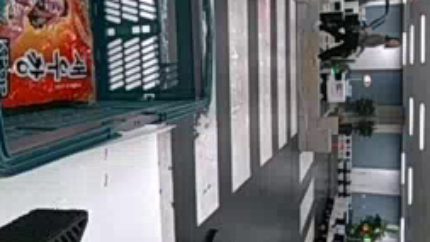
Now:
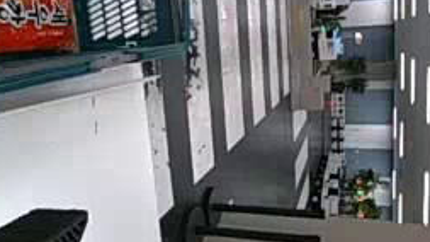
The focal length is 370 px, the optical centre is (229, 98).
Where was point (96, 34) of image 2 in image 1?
[113, 84]
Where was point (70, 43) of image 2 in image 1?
[88, 94]
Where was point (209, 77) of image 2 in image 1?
[218, 117]
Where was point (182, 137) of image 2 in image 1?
[188, 176]
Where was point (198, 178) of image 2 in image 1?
[201, 219]
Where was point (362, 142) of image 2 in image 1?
[369, 186]
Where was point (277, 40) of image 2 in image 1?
[287, 80]
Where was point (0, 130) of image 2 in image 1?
[7, 186]
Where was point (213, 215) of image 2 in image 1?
out of view
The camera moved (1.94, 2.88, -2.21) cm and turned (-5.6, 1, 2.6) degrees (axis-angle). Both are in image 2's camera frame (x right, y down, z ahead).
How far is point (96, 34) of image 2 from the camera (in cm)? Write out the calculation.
In image 1: (113, 84)
Lens distortion: small
Without the rotation = (113, 84) rotated by (5.6, -1, -2.6) degrees = (104, 53)
Shift in y = 53 − 34 = 19 px
Pixels from centre = 53 − 98 = -45 px
Depth = (focal length × move down − pixels from centre × move ahead) / shift = (370 × 2.88 − (-45) × (-2.21)) / 19 = (1065.6 − 99.45) / 19 = 966.15 / 19 = 50.9 cm
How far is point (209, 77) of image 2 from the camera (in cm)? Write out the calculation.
In image 1: (218, 117)
Lens distortion: small
Without the rotation = (218, 117) rotated by (5.6, -1, -2.6) degrees = (212, 81)
Shift in y = 81 − 77 = 4 px, too small to triangulate
Depth ≈ 295.8 cm
